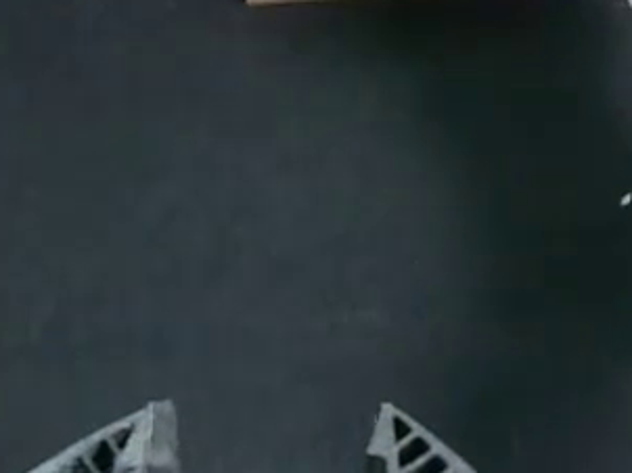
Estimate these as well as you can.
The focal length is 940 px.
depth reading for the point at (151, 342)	12.1 in
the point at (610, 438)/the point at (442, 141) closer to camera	The point at (610, 438)
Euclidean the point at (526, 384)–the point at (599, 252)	2.1 in
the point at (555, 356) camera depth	12.0 in
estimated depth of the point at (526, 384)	11.9 in
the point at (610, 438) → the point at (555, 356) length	1.2 in
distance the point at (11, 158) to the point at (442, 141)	6.0 in
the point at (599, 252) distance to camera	12.6 in
